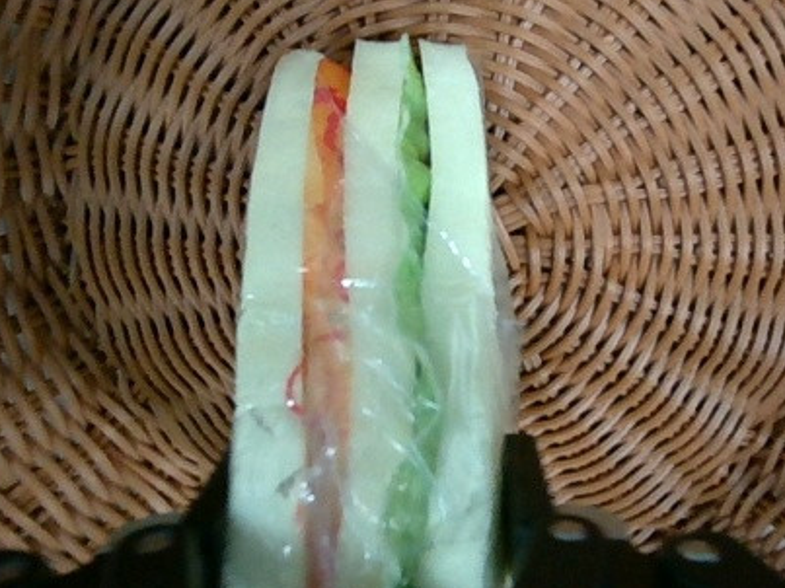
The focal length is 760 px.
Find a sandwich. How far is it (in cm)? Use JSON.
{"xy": [373, 388], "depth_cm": 13.5}
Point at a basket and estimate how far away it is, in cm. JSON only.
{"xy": [739, 133], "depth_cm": 19.4}
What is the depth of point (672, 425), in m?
0.21
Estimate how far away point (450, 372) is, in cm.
14.0
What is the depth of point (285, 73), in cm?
16.4
